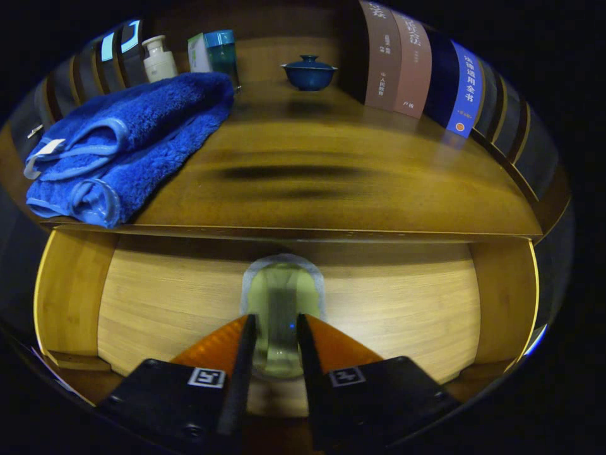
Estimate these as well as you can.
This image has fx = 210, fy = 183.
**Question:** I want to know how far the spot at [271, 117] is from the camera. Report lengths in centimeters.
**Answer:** About 15.6 cm.

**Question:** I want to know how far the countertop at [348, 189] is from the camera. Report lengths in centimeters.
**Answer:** About 10.4 cm.

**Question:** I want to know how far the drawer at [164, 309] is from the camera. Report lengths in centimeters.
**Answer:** About 16.0 cm.

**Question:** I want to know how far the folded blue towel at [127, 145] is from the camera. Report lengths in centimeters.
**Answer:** About 6.8 cm.

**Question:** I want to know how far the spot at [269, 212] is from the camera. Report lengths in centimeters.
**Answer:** About 9.3 cm.

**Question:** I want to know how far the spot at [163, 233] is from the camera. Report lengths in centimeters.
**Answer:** About 8.9 cm.

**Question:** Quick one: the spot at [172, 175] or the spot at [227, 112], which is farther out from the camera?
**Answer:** The spot at [227, 112].

